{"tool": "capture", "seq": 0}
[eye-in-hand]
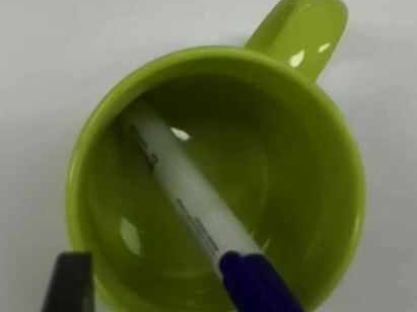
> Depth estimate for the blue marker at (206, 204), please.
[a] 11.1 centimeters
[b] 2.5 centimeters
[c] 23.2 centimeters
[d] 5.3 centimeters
[c]
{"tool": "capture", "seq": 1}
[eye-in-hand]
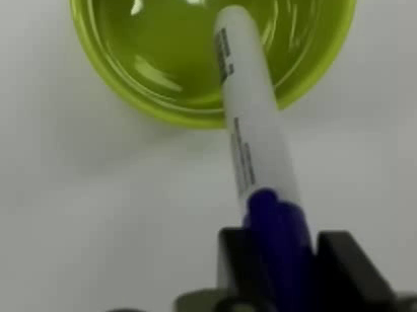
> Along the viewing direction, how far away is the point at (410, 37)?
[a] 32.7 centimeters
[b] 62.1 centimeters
[a]
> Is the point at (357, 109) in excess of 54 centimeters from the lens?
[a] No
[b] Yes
[a]
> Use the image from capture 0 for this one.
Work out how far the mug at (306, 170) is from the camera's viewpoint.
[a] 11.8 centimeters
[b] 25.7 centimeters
[b]
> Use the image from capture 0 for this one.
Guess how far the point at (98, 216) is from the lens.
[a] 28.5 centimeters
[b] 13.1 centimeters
[a]
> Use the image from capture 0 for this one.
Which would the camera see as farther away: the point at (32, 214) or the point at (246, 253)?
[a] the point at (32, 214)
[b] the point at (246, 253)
[a]
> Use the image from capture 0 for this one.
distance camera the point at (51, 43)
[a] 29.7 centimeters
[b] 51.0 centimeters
[a]
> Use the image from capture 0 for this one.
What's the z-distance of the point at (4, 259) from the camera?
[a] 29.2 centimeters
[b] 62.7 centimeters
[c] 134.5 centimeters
[a]
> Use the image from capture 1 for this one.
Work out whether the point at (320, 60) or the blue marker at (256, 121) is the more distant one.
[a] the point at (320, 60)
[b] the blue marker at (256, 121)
[a]
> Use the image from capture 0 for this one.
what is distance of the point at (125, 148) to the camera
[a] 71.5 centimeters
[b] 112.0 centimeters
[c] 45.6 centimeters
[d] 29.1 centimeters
[d]
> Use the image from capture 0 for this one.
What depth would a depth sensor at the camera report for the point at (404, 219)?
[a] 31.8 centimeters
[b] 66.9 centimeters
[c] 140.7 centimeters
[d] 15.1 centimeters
[a]
